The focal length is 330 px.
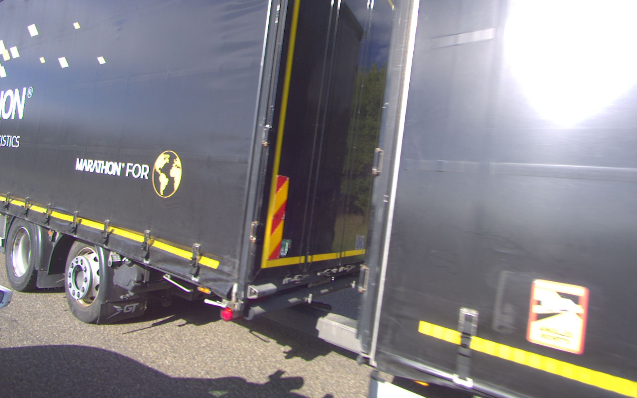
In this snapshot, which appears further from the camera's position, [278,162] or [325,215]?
[325,215]

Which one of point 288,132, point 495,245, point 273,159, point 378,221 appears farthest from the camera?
point 288,132

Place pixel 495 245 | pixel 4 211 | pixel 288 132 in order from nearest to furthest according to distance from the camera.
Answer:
1. pixel 495 245
2. pixel 288 132
3. pixel 4 211

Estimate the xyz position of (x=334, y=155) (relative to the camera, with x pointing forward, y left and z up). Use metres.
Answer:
(2.52, -0.11, 0.39)

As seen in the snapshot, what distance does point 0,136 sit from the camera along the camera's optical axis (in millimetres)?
4323

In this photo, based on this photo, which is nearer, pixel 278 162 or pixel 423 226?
pixel 423 226

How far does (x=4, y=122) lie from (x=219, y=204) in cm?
429

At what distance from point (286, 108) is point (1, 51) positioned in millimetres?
5263

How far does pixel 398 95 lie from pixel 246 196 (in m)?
1.09

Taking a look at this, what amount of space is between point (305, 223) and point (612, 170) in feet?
5.53

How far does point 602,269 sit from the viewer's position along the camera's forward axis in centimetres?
119

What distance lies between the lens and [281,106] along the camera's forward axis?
2205 mm

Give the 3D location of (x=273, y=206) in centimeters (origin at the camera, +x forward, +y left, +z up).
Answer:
(213, 30, 1)

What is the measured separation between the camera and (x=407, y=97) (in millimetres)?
1646

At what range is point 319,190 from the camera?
8.50ft

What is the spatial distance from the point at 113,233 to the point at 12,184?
2.47 meters

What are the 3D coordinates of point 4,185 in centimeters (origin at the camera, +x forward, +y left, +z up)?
(432, 416, 28)

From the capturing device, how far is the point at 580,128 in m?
1.25

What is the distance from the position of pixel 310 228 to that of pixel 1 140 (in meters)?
4.73

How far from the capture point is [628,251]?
1.16 m

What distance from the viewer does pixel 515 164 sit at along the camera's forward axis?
124cm

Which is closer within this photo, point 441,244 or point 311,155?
point 441,244

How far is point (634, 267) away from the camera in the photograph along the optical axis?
115 centimetres
